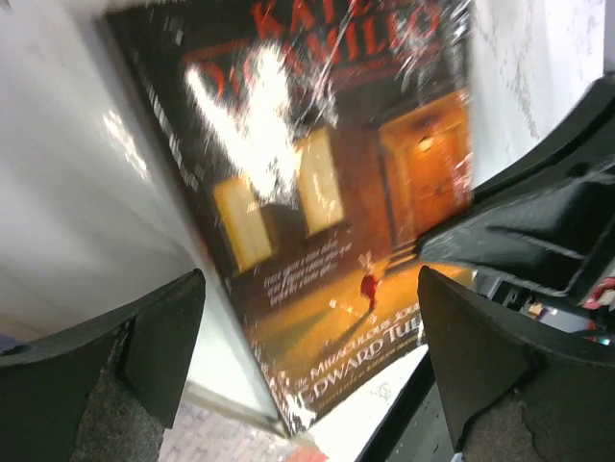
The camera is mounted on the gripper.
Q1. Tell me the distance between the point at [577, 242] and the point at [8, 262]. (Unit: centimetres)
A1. 23.7cm

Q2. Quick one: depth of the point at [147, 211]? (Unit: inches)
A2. 5.2in

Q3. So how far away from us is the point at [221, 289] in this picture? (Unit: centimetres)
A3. 14.2cm

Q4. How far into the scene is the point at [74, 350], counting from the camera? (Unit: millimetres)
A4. 73mm

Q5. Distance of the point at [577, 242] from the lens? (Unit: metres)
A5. 0.189m

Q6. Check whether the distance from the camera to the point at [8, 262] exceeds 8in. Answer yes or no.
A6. No

